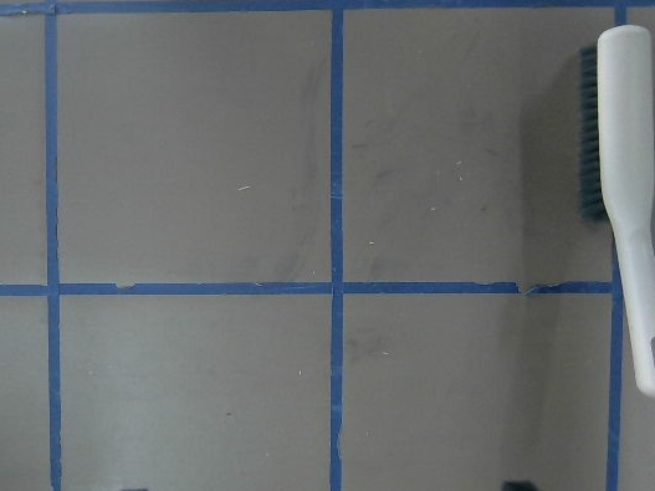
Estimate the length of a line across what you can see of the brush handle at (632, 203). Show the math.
Actual size ≈ 27.1 cm
Edges: (620, 26), (645, 393)
Size in the image = √((645 - 620)² + (393 - 26)²) = 368 px
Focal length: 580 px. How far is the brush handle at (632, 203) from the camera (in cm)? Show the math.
Distance from the camera = focal length · actual size / size in the image = 580 · 27.1 / 368 = 42.7 cm
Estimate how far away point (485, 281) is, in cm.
49.0
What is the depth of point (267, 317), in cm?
49.6
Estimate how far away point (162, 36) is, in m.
0.487
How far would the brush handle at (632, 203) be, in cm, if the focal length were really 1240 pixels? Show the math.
Distance from the camera = focal length · actual size / size in the image = 1240 · 27.1 / 368 = 91.3 cm
